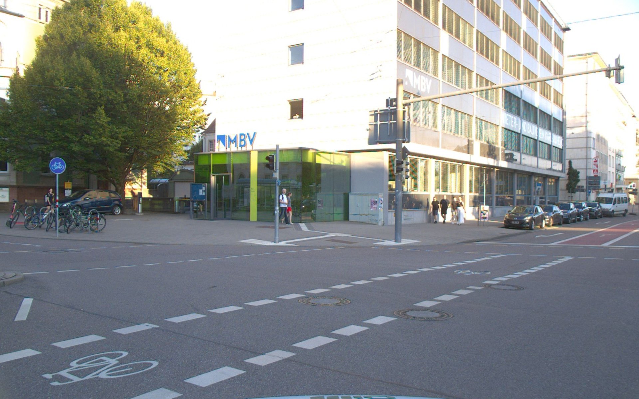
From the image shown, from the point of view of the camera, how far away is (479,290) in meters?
8.96

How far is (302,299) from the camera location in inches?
321

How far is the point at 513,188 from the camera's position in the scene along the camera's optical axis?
174 feet

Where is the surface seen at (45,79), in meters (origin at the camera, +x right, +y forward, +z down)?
(-16.93, 32.51, -6.74)

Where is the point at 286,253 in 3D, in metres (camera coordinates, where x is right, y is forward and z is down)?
(-1.14, 16.05, 1.63)

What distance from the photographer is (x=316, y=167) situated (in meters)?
29.2

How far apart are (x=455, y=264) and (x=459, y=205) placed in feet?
71.6

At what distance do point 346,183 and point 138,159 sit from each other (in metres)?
18.2

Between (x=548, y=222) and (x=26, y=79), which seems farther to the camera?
(x=548, y=222)

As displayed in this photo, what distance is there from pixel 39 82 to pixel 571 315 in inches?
1263

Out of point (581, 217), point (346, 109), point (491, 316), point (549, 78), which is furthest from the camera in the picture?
point (581, 217)

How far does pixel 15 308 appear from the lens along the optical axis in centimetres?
723

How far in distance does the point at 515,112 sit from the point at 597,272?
42.1 m

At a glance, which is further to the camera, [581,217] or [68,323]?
[581,217]

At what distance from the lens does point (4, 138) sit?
32646mm

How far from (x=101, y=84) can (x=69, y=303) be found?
28686 millimetres

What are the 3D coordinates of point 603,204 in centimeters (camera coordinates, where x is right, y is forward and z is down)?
(2927, 5636, 82)

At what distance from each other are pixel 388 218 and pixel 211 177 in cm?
1072

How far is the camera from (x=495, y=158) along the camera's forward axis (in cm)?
4563

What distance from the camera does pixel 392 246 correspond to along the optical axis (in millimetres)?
19923

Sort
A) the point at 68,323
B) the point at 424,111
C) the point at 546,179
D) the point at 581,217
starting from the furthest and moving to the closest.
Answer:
the point at 546,179
the point at 581,217
the point at 424,111
the point at 68,323

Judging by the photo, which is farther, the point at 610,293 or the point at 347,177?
the point at 347,177

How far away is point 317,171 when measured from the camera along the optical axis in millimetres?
29245
